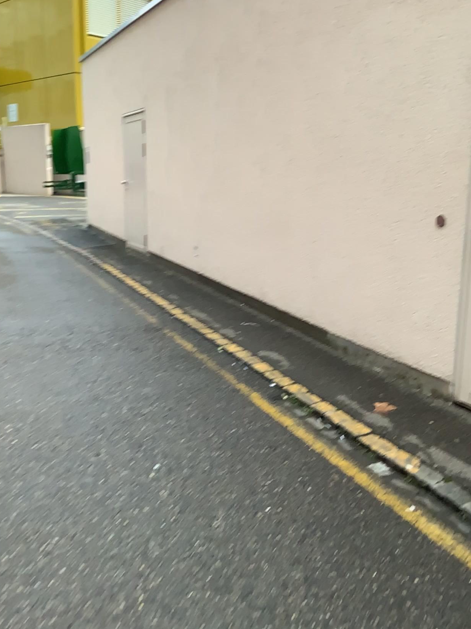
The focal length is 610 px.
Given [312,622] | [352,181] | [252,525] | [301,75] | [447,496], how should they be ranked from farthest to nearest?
[301,75] > [352,181] > [447,496] > [252,525] > [312,622]

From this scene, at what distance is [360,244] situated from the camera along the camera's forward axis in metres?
4.37

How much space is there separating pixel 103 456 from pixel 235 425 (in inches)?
32.2

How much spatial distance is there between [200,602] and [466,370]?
87.8 inches

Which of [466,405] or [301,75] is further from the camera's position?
[301,75]

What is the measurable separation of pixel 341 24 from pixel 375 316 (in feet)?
7.00

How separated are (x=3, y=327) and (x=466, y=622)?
13.2ft

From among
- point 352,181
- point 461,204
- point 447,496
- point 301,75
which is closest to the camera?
point 447,496

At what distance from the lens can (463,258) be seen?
352cm

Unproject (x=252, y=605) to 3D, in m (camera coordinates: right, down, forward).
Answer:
(0.06, 0.98, 2.10)

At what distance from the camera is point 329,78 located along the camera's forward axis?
4513 millimetres

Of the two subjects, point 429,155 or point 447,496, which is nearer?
point 447,496

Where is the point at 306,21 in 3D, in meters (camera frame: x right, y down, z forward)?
(0.57, -2.32, 4.73)

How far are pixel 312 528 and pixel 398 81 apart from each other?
110 inches

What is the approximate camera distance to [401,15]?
379 cm

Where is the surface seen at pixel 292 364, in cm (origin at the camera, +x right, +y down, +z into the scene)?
(42, 37, 448)

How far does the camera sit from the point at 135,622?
78.1 inches

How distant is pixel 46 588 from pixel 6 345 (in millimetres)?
2780

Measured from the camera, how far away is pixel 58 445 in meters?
3.13

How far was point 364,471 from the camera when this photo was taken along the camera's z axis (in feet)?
10.1

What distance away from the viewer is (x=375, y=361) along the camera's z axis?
14.5 ft

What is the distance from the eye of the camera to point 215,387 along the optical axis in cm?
407

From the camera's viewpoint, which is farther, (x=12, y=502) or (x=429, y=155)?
(x=429, y=155)
